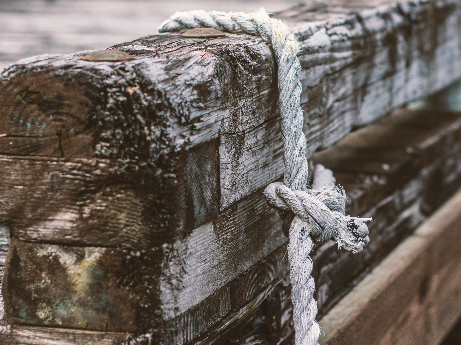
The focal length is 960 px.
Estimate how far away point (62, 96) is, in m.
0.876
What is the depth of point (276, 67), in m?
1.085
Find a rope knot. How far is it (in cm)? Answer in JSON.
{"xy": [322, 214], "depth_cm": 101.9}
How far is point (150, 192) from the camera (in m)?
0.903
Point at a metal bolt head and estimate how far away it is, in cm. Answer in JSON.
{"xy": [107, 56], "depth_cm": 90.3}
